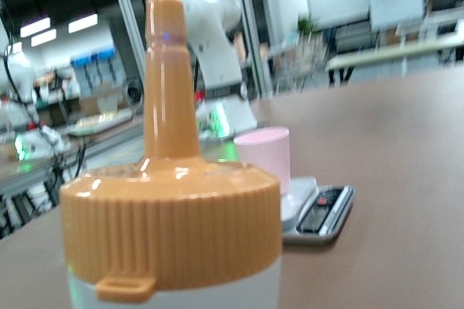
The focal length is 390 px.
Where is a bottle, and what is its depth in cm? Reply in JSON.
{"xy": [173, 235], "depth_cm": 7.5}
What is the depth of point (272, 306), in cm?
9.5
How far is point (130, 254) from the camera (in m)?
0.075
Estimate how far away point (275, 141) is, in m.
0.499
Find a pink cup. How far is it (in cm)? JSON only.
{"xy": [262, 147], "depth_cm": 49.9}
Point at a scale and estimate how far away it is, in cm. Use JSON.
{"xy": [316, 209], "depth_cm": 51.0}
